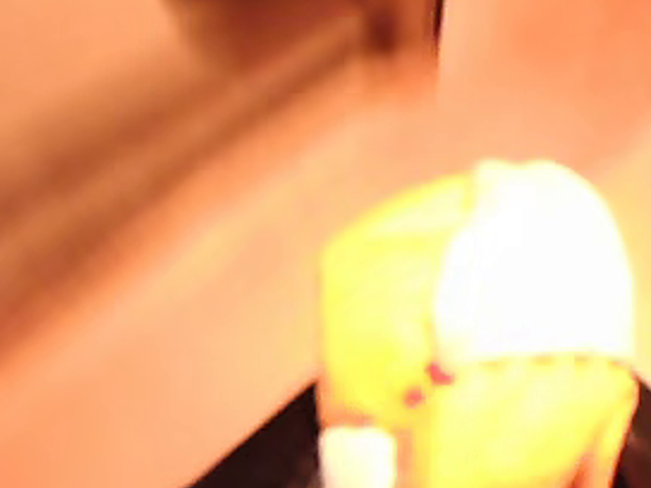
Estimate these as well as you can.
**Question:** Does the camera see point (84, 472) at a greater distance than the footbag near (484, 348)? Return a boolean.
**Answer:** true

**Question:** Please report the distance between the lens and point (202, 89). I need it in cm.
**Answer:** roughly 20.3cm

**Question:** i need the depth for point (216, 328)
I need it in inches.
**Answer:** roughly 7.6in

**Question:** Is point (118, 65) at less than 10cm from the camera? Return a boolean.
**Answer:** false

